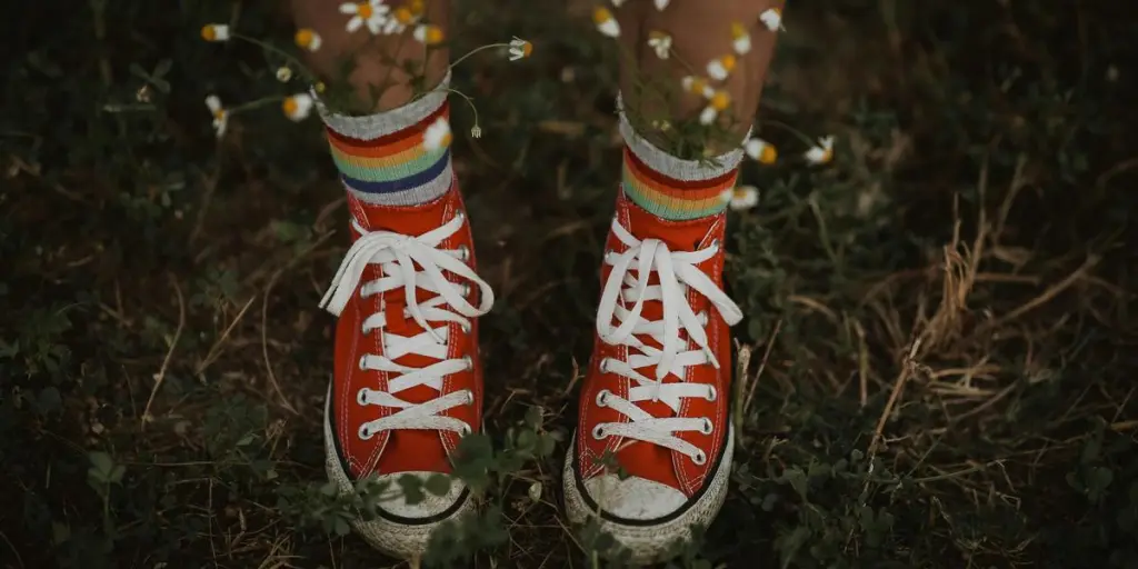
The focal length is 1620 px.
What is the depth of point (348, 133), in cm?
99.7
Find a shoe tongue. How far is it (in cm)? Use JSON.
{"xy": [398, 296], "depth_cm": 110.3}
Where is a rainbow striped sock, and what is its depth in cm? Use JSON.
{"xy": [392, 152], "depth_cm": 100.9}
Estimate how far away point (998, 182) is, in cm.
134.3
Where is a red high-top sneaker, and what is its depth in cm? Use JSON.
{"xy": [407, 361], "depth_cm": 109.8}
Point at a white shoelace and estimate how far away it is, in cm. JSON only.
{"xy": [662, 333], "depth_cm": 108.5}
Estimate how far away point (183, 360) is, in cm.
121.3
